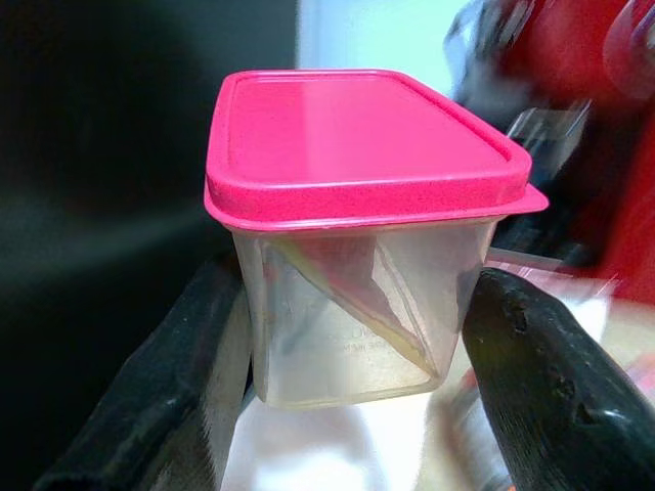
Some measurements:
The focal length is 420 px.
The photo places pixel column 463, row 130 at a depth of 10 cm.
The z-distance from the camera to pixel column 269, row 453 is 20 cm.
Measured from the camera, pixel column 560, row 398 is 6 cm away.
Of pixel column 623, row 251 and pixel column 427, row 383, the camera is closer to pixel column 427, row 383.
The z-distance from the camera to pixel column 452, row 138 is 9 cm.
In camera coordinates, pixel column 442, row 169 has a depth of 8 cm.
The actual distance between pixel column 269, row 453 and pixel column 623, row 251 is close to 29 cm.
